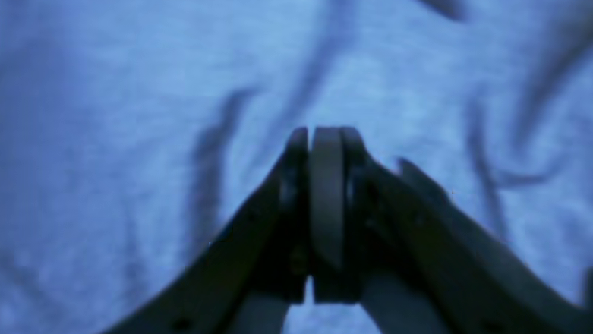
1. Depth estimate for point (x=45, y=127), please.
About 0.288m.
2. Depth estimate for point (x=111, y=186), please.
About 0.242m.
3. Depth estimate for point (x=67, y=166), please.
About 0.267m.
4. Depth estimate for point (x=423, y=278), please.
About 0.067m.
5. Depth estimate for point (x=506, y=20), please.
About 0.140m.
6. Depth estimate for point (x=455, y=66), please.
About 0.147m.
